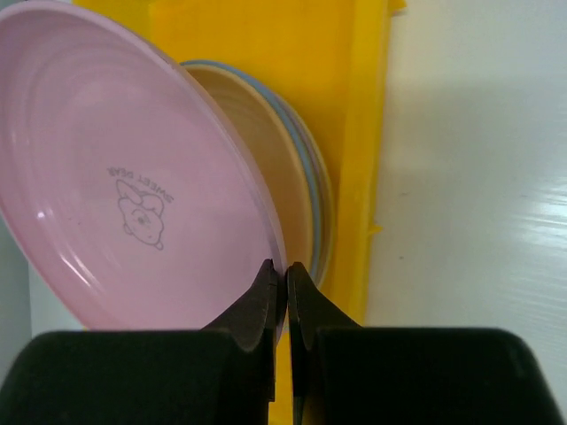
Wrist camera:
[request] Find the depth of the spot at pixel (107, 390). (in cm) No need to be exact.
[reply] 3
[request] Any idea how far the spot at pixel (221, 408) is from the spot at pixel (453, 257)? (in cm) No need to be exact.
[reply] 19
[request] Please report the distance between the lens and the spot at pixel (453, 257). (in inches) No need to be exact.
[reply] 8
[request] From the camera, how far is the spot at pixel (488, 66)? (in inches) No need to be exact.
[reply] 7
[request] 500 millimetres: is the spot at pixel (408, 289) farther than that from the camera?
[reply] Nope
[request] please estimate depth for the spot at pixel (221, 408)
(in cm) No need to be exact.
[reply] 3
